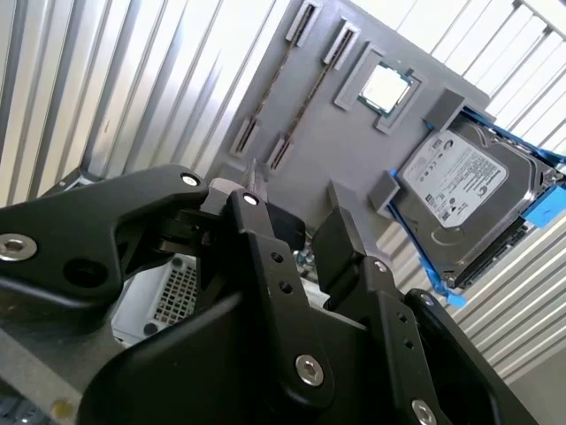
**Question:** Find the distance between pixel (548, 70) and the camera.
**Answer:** 0.320 meters from the camera.

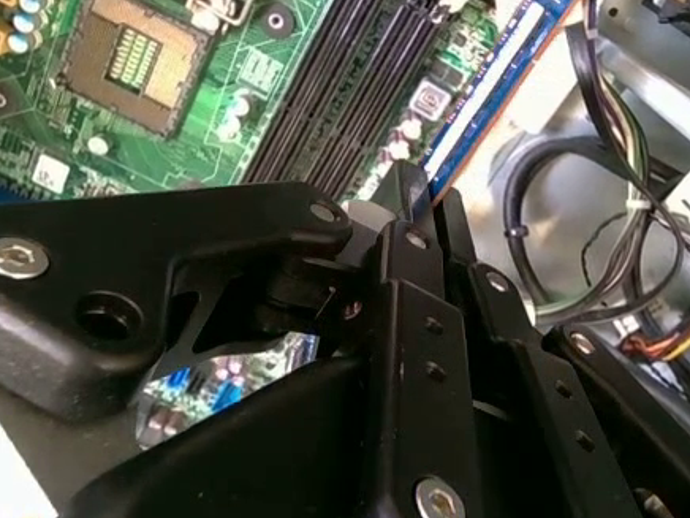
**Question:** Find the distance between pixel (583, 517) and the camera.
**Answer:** 0.069 meters from the camera.

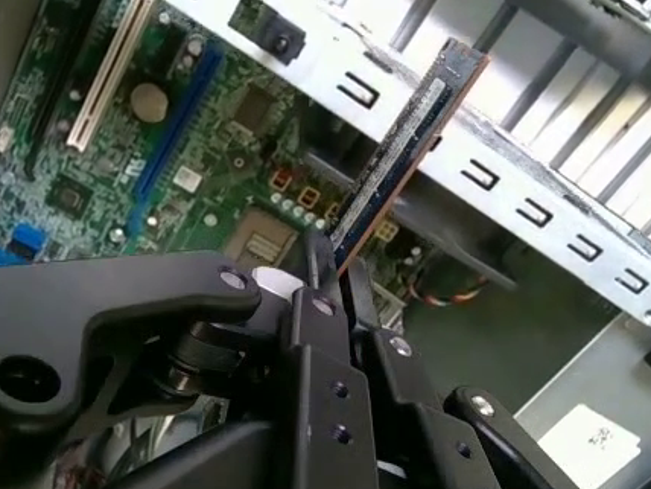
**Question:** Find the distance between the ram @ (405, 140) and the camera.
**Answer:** 0.140 meters from the camera.

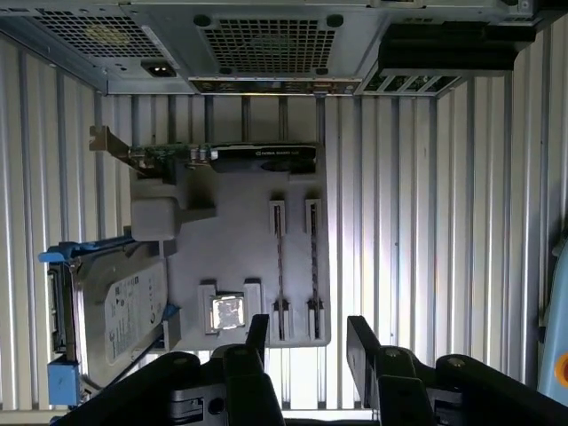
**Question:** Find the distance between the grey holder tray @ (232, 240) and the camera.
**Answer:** 0.368 meters from the camera.

